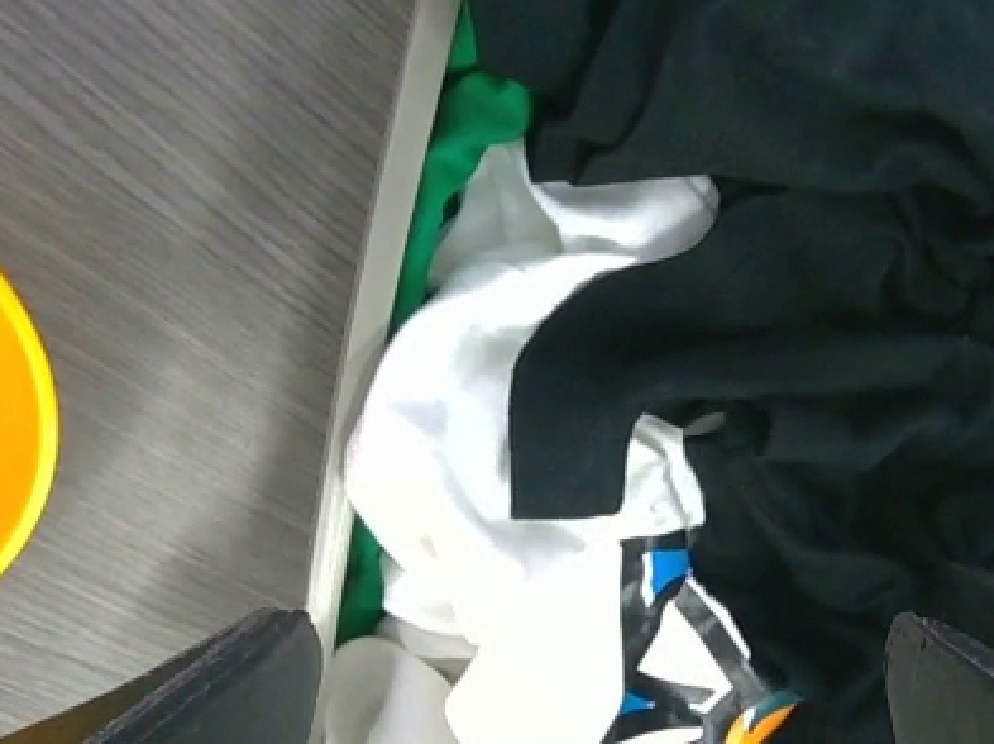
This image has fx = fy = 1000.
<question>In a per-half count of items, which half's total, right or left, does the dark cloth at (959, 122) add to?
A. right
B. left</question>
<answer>A</answer>
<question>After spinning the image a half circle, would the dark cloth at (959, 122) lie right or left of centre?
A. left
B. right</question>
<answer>A</answer>
